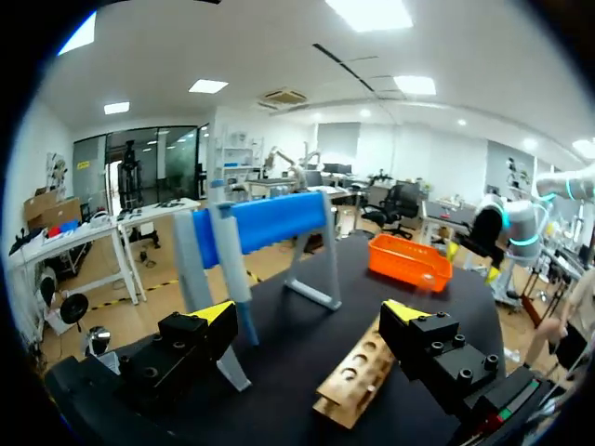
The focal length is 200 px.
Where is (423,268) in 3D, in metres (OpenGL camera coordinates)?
(0.344, -0.107, -0.508)

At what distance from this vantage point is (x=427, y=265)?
496 millimetres

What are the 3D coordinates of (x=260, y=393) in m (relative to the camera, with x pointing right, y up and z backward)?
(-0.074, -0.256, -0.231)

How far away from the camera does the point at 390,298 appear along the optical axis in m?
0.485

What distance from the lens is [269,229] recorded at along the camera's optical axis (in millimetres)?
285

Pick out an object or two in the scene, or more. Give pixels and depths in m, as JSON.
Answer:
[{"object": "pipette", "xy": [229, 264], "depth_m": 0.207}]

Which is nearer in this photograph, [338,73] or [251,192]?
[338,73]

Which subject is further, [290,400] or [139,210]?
[139,210]

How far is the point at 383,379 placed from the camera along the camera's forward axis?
251 millimetres

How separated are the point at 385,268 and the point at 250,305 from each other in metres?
0.423

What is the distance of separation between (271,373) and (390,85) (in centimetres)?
370.4

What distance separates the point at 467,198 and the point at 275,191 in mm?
4918

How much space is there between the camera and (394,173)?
476.8cm

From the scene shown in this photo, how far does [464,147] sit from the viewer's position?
11.083ft

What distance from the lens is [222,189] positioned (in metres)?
0.204

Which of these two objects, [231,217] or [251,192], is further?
[251,192]

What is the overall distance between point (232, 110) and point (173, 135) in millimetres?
1872

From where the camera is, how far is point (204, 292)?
200 mm
